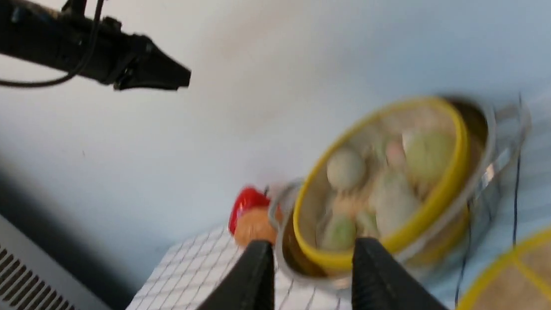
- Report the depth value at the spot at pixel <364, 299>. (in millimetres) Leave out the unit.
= 100
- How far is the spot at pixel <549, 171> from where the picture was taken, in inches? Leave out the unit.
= 17.1
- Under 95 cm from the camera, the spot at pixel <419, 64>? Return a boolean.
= True
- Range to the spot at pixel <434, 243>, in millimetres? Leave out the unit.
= 389
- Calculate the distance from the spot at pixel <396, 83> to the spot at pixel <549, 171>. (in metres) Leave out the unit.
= 0.232
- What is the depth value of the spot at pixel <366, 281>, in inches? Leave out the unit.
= 3.8
